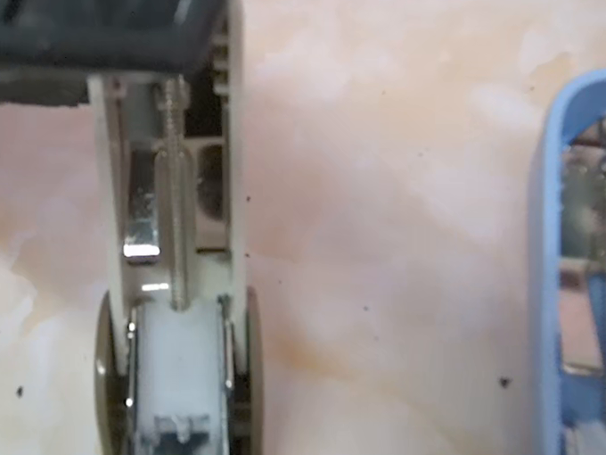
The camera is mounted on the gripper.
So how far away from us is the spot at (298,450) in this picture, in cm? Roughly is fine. 11 cm
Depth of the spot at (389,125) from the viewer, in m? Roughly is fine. 0.16 m
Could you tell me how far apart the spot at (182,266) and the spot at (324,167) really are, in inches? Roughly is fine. 3 in
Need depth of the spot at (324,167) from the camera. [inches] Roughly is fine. 6 in
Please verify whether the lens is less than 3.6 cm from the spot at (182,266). no
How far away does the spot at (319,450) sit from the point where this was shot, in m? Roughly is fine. 0.11 m
